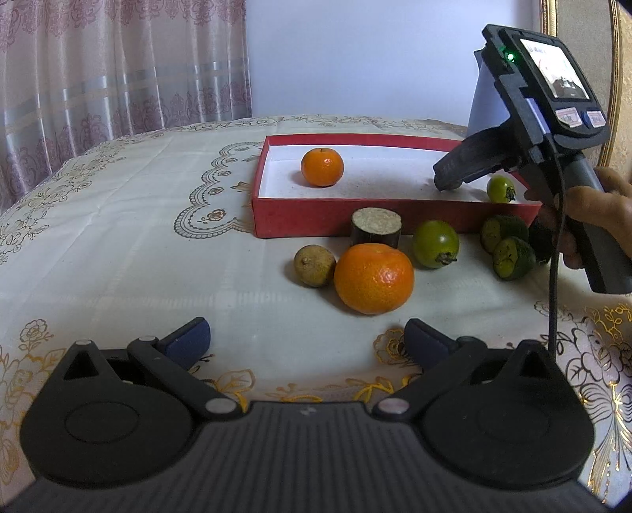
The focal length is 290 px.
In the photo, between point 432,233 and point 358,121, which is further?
point 358,121

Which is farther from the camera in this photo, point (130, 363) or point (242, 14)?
point (242, 14)

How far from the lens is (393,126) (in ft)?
1.88

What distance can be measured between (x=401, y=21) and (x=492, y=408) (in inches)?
49.60

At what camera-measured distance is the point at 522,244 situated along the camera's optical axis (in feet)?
0.57

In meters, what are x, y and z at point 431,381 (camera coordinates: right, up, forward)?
(0.033, -0.035, 0.068)

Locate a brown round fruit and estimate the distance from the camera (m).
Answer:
(314, 265), 0.171 m

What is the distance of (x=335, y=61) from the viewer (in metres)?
1.02

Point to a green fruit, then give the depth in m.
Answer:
(435,243), 0.182 m

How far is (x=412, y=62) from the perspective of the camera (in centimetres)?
93.4

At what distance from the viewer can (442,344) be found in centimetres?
9.7

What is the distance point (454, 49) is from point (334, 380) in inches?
48.56

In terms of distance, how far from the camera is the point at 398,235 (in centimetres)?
18.2

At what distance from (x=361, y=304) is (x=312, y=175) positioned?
6.63 inches

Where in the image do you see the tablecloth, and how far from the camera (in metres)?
(119,244), 0.220 metres

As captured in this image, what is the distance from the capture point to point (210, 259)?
205mm

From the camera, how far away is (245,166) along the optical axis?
1.170 feet

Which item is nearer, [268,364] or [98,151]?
[268,364]

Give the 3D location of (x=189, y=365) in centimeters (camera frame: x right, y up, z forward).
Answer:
(-5.1, -4.9, 11.2)

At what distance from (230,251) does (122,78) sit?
2.941 feet
